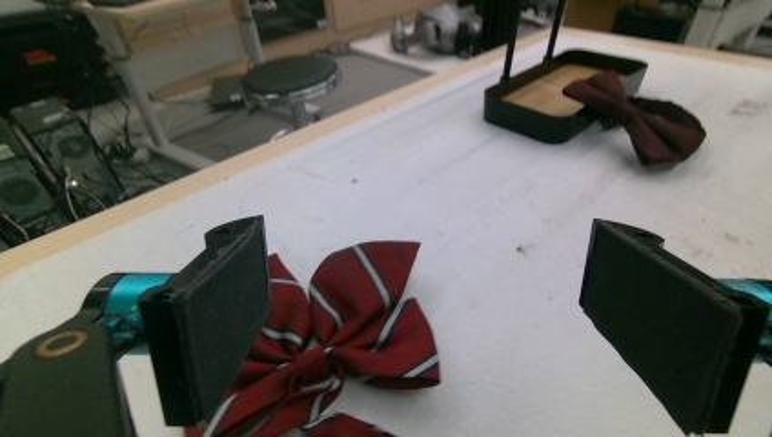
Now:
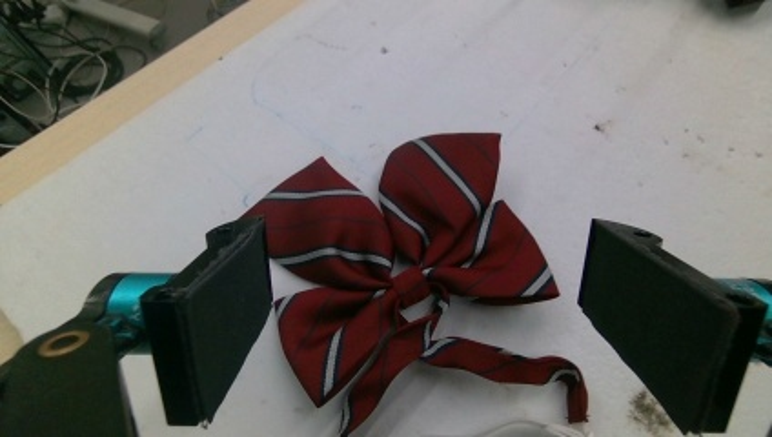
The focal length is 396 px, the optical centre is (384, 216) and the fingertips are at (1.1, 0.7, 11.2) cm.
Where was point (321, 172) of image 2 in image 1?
[271, 264]
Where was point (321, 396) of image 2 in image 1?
out of view
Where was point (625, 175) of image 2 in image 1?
[537, 290]
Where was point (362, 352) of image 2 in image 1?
[246, 414]
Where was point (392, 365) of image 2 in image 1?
[269, 429]
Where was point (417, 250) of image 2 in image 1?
[328, 332]
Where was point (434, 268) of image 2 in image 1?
[335, 347]
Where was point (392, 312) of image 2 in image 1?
[287, 382]
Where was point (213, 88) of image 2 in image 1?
[211, 198]
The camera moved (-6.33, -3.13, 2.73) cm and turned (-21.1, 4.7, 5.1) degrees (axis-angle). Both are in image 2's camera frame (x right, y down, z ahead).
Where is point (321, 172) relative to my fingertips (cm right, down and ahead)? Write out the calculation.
In image 1: (271, 264)
Lens distortion: small
Corrected for the turn = (271, 264) rotated by (21.1, -4.7, -5.1) degrees = (230, 127)
Disparity in x = 230 - 321 = -91 px
Pixels from centre = 230 - 384 = -154 px
Depth = (focal length · move right - pixels from centre · move ahead) / disparity = (396 · (-6.33) - (-154) · 2.73) / (-91) = (-2506.68 - (-420.42)) / (-91) = -2086.26 / (-91) = 22.9 cm
Right of the camera = (x - centre x) · depth / focal length = (321 - 384) · 22.9 / 396 = -3.6 cm
Down from the camera = (y - centre y) · depth / focal length = (172 - 216) · 22.9 / 396 = -2.5 cm
Offset = (right, down, depth) - fingertips = (-3.6, -2.5, 22.9) - (1.1, 0.7, 11.2) = (-4.7, -3.2, 11.7) cm
Would closing now pinch that exact spot? no
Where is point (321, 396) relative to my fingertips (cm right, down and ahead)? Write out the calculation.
In image 1: out of view, so can't triangulate
Depth ≈ 15.9 cm
Right of the camera = (x - centre x) · depth / focal length = (321 - 384) · 15.9 / 396 = -2.5 cm
Down from the camera = (y - centre y) · depth / focal length = (396 - 216) · 15.9 / 396 = 7.2 cm
Offset = (right, down, depth) - fingertips = (-2.5, 7.2, 15.9) - (1.1, 0.7, 11.2) = (-3.6, 6.5, 4.7) cm
Would closing now pinch that exact spot? no
